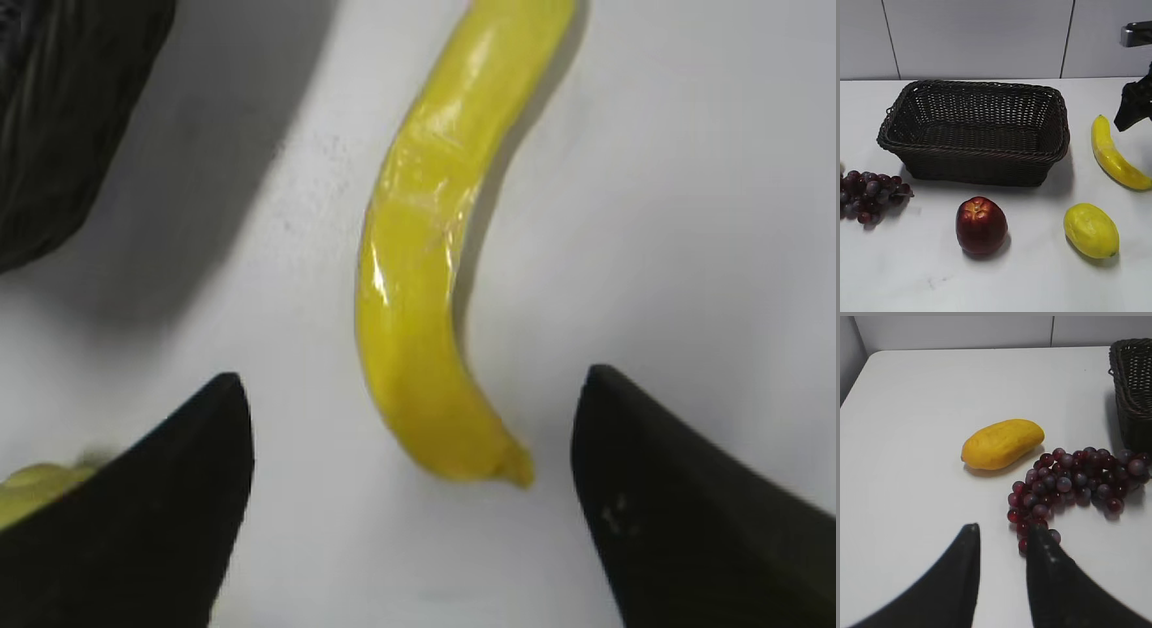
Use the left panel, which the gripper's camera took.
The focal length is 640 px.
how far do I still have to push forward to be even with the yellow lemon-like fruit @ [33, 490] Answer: 6.9 centimeters.
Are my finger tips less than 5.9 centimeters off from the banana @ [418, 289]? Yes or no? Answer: No.
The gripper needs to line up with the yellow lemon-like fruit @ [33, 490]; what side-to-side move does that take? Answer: Left 12.4 centimeters.
